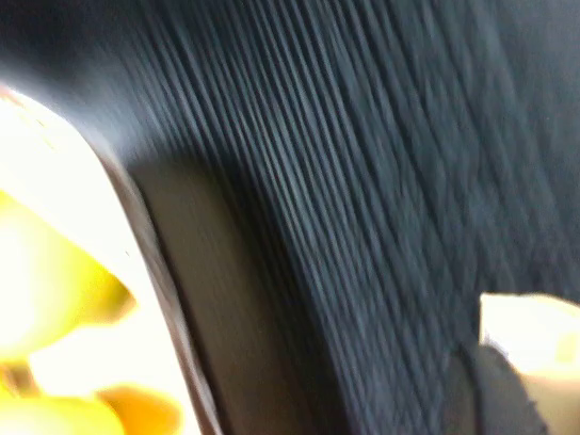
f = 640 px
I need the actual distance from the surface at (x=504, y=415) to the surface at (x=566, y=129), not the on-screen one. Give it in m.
0.164

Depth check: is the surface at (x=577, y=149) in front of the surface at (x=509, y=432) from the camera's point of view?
no

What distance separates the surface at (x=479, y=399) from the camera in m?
0.095

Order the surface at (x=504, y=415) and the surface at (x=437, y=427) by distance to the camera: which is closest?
surface at (x=504, y=415)

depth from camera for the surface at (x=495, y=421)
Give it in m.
0.089

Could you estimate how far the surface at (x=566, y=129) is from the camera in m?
0.229

